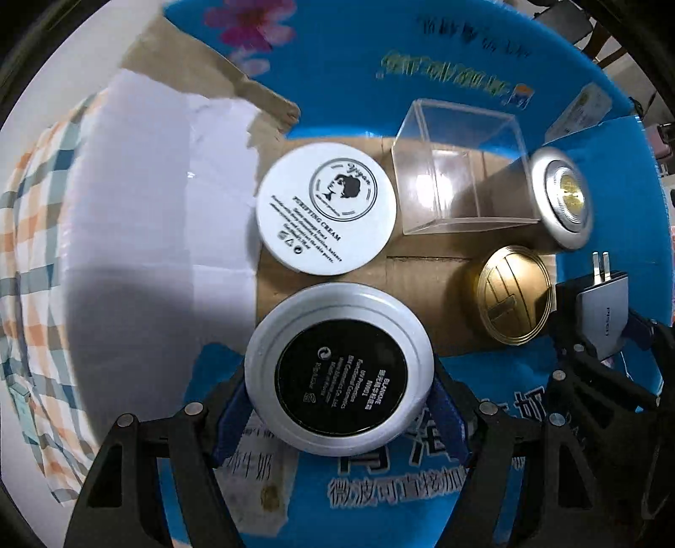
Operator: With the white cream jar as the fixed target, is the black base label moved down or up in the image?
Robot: up
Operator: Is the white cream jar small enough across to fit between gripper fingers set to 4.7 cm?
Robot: no
